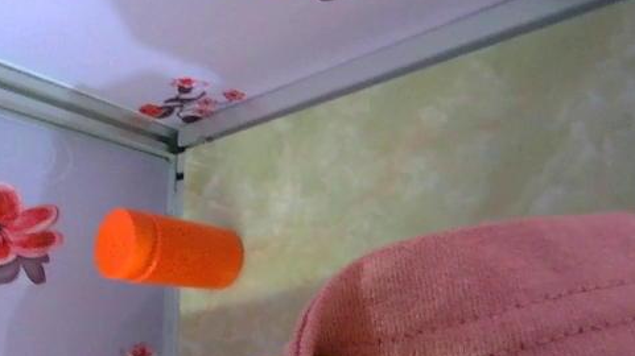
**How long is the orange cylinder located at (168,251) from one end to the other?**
Around 0.118 m long.

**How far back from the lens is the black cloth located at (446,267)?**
No black cloth in view, so I can't say.

